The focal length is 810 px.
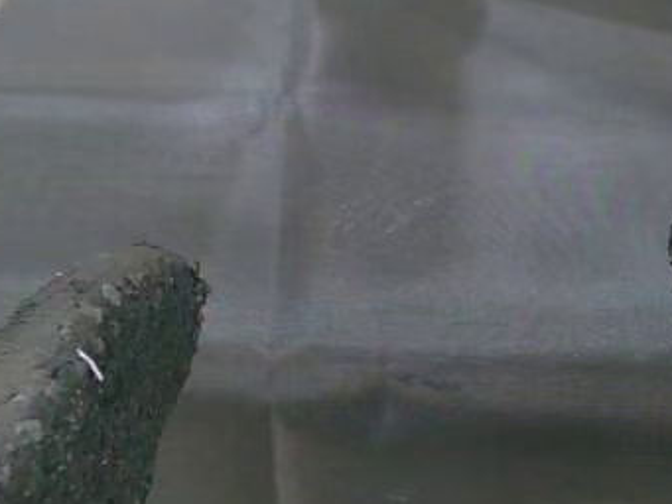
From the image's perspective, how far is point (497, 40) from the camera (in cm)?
22.9

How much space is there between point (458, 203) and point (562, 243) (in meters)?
0.027

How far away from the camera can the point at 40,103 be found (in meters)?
0.211

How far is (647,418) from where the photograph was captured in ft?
0.581

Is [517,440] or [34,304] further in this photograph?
[517,440]

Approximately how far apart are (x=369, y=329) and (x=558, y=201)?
59 millimetres

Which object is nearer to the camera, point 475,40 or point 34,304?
point 34,304

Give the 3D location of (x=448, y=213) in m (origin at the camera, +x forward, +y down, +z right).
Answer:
(0.195, -0.009, 0.029)

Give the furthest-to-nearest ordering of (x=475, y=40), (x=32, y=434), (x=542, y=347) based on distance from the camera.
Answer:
(x=475, y=40)
(x=542, y=347)
(x=32, y=434)

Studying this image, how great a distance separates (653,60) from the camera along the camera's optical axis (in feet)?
0.736

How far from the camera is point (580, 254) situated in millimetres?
188

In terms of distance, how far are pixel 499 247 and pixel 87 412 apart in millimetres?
132

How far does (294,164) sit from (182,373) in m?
0.109

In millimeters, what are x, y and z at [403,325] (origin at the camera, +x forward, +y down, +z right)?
(180, 17, 16)

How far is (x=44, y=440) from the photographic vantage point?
0.068 m

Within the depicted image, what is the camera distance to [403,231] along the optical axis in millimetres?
192

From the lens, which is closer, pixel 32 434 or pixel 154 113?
pixel 32 434

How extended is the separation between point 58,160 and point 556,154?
0.126 meters

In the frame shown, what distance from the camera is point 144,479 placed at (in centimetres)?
8.9

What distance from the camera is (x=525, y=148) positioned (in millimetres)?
207

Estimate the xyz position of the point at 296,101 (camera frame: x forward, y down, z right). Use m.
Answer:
(0.215, -0.040, -0.009)

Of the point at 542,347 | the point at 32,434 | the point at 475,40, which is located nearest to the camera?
the point at 32,434

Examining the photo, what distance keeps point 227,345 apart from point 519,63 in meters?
0.116
